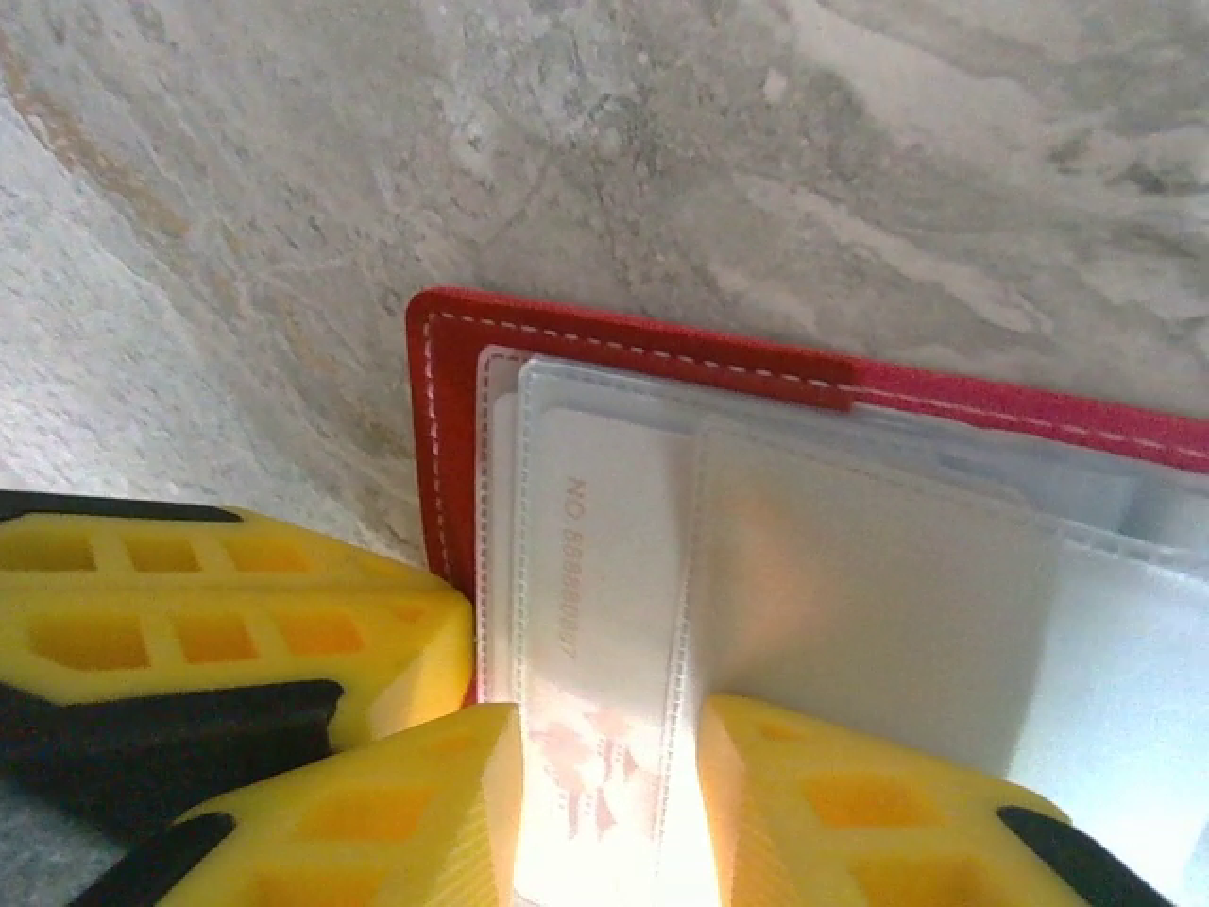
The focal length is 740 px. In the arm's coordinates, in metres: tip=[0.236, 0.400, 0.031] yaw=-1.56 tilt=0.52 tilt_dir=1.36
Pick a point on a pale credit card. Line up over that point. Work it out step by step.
Pale credit card: at (605, 548)
Spot straight below the gripper: (635, 708)
Error right in the picture: about -0.004 m
Error up in the picture: about 0.022 m
Picture right, in the arm's axes = (cos(yaw), sin(yaw)) = (cos(-1.56), sin(-1.56)) = (0.011, -1.000)
Picture up, in the arm's axes = (-sin(yaw), cos(yaw)) = (1.000, 0.011)
Move = error right * picture right + error up * picture up = -0.004 * (0.011, -1.000) + 0.022 * (1.000, 0.011) = (0.022, 0.004) m
Goal = tip + move = (0.236, 0.400) + (0.022, 0.004) = (0.258, 0.404) m
Distance to move = sqrt(0.022^2 + 0.004^2) = 0.022 m
Lined up before moving (within 0.02 m)? 0.022 >= 0.02, so no
